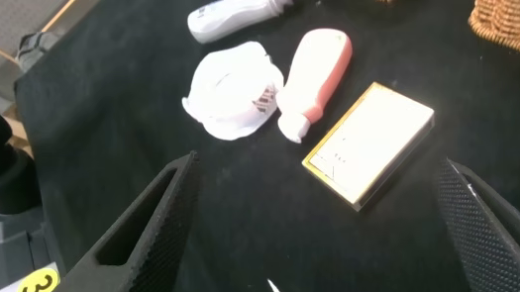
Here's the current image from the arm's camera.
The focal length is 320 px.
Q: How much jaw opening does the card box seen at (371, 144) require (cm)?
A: Looks like 6.5 cm.
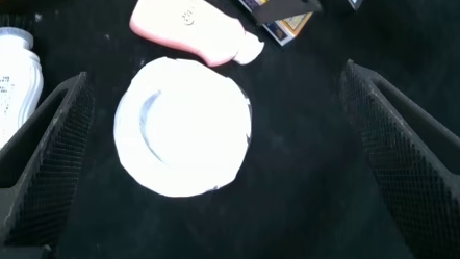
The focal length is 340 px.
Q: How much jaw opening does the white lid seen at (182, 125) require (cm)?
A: Looks like 9.8 cm.
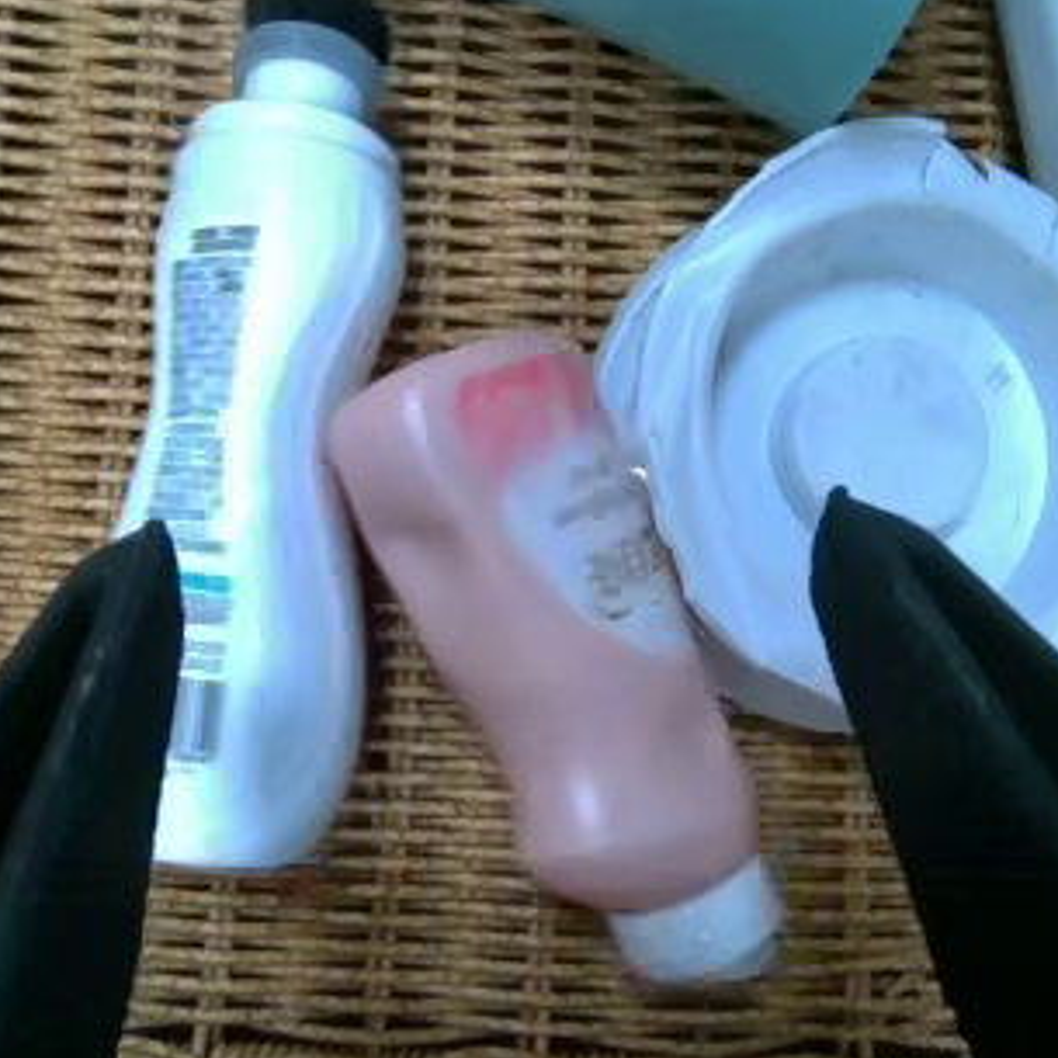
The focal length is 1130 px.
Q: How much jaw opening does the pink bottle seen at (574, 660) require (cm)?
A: Looks like 3.8 cm.
